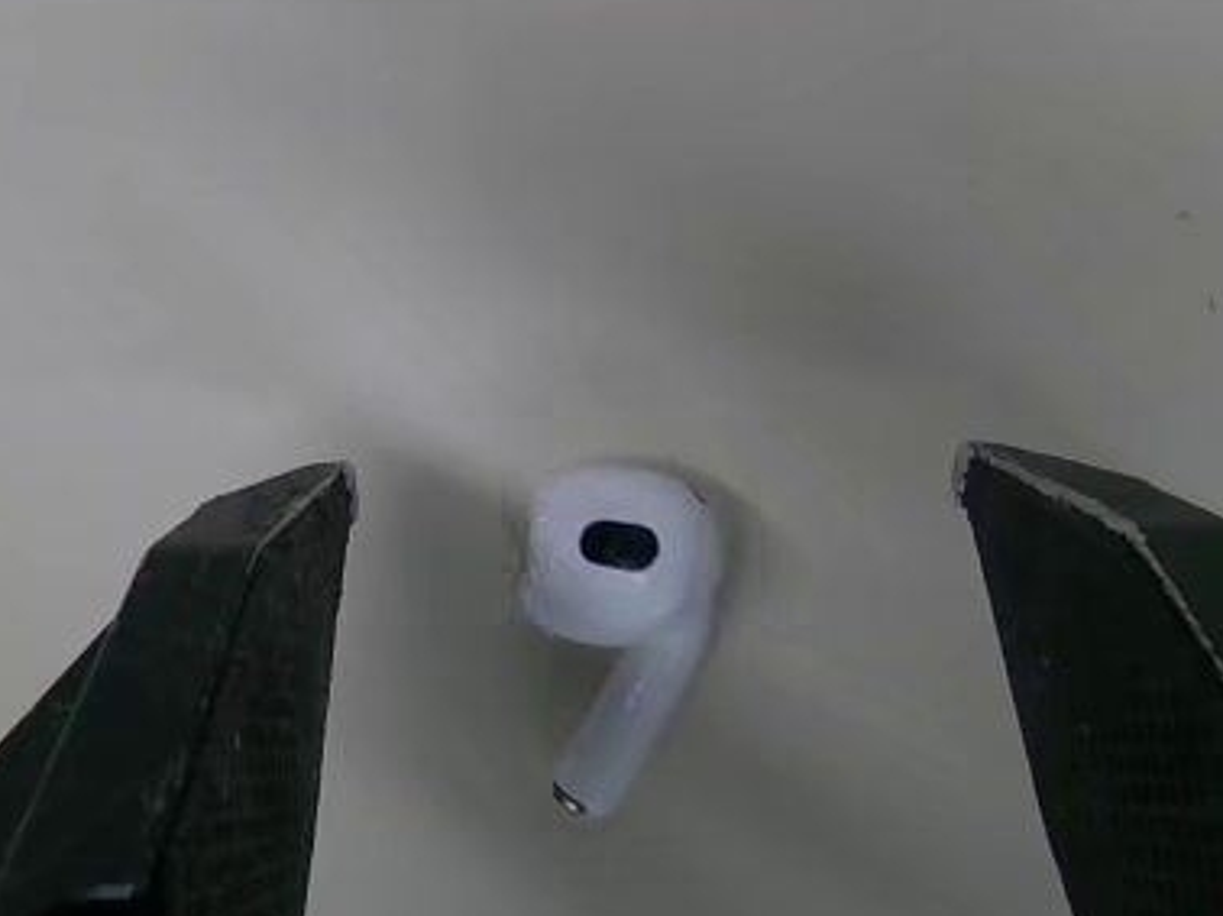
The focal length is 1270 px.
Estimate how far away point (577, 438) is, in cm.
12.6
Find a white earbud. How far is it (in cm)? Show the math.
Pixel: (629, 551)
Opposite edges: (624, 467), (624, 791)
Size in pixels = 791 − 467 = 324 px
True size ≈ 3.1 cm
Distance from the camera = focal length × true size ÷ size in pixels = 1270 × 3.1 ÷ 324 = 12.2 cm
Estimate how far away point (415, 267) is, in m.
0.127
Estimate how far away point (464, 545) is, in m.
0.127
